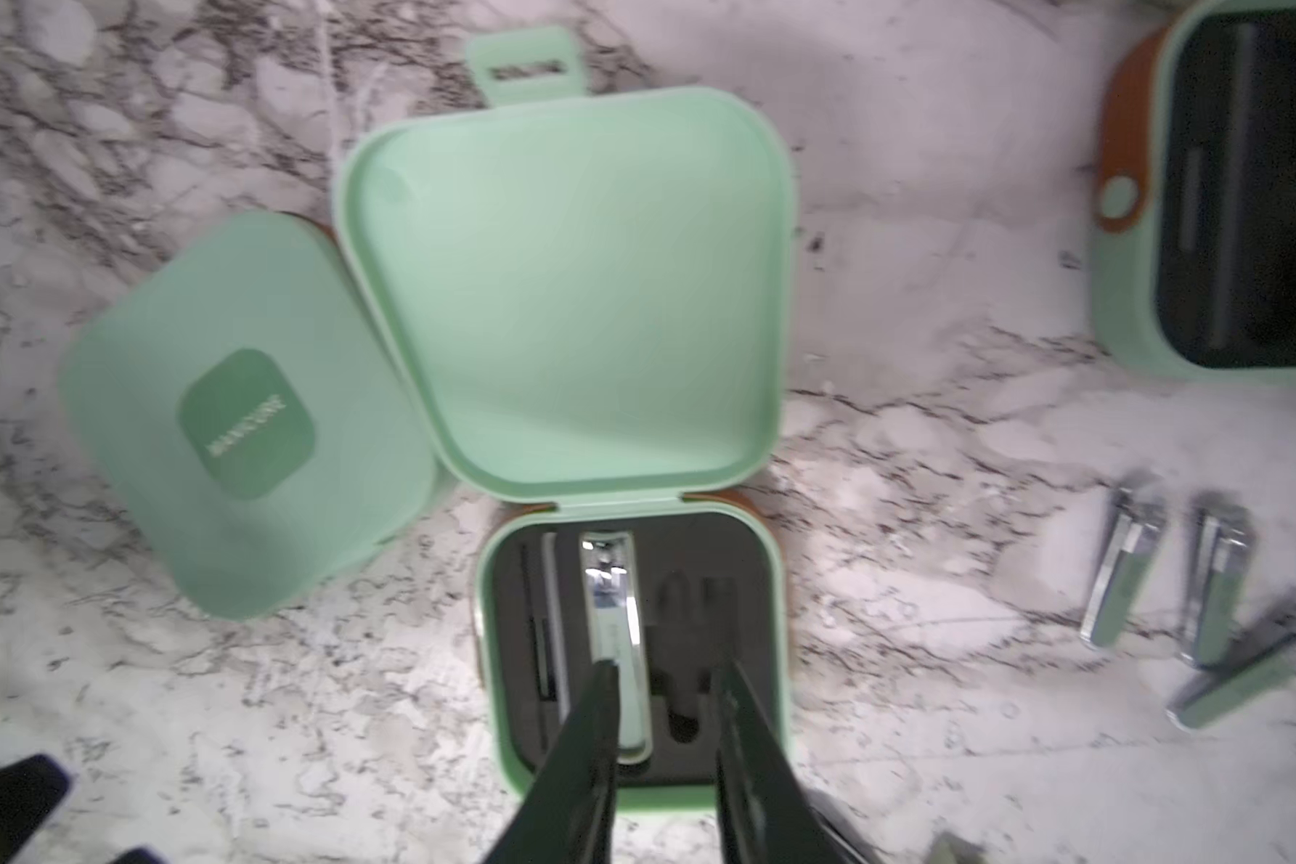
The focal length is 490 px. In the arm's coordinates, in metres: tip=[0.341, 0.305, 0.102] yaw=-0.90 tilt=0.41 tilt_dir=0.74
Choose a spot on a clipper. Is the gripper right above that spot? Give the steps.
Clipper: at (610, 595)
Going straight down, the gripper lands at: (679, 560)
Error right in the picture ≈ -0.024 m
Error up in the picture ≈ -0.012 m
Picture right, in the arm's axes = (cos(yaw), sin(yaw)) = (cos(-0.90), sin(-0.90)) = (0.622, -0.783)
Picture up, in the arm's axes = (-sin(yaw), cos(yaw)) = (0.783, 0.622)
Move = error right · picture right + error up · picture up = -0.024 · (0.622, -0.783) + (-0.012) · (0.783, 0.622) = (-0.024, 0.011) m
Goal = tip + move = (0.341, 0.305) + (-0.024, 0.011) = (0.317, 0.316) m
Distance to move = √((-0.024)² + 0.011²) = 0.026 m
Lined up (within 0.02 m)? 0.026 ≥ 0.02, so no
